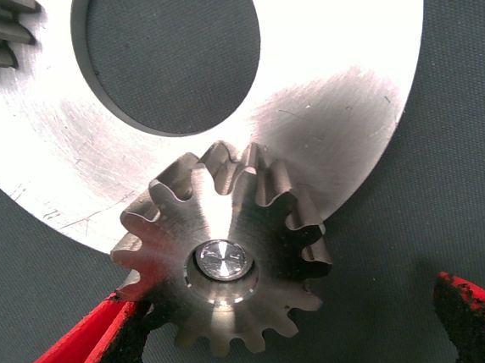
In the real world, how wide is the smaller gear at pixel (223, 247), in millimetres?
Close to 44 mm.
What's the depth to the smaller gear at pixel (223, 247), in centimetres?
The depth is 7.6 cm.
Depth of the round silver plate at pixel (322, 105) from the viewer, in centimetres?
The camera is 9.3 cm from the round silver plate at pixel (322, 105).
